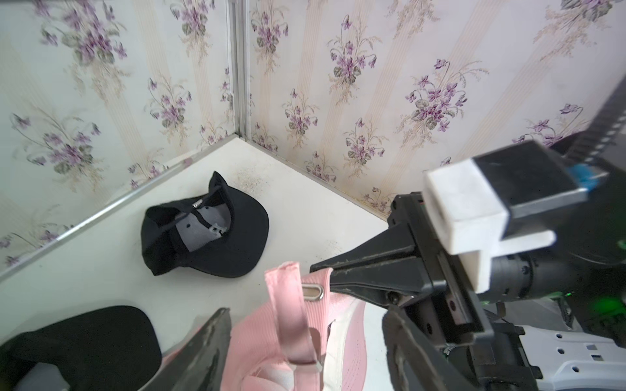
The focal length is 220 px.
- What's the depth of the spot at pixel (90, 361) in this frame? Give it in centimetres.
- 30.7 centimetres
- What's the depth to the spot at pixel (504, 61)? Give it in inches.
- 15.8 inches
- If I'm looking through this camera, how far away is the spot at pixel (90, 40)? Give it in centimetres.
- 38.0 centimetres
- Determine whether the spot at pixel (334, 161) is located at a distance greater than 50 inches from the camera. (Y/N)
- N
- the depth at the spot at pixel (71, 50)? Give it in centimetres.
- 36.6 centimetres
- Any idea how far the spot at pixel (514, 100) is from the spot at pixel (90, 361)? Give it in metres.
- 0.813 metres
